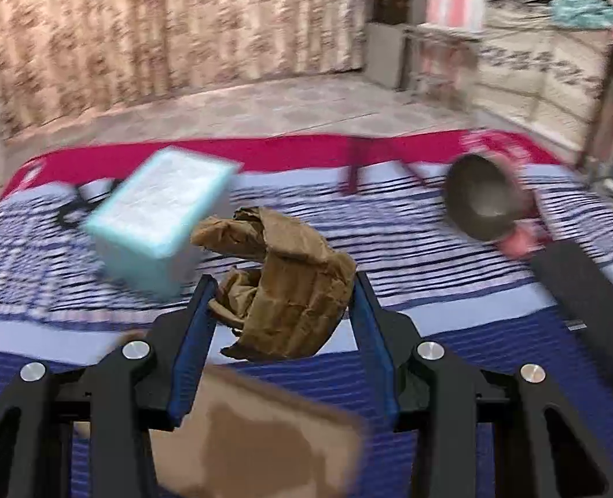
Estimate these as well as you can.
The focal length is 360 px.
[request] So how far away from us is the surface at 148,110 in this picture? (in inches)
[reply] Approximately 74.5 in
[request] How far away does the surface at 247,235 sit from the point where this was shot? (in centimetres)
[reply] Approximately 11.2 cm
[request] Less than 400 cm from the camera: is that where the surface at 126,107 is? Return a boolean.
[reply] True
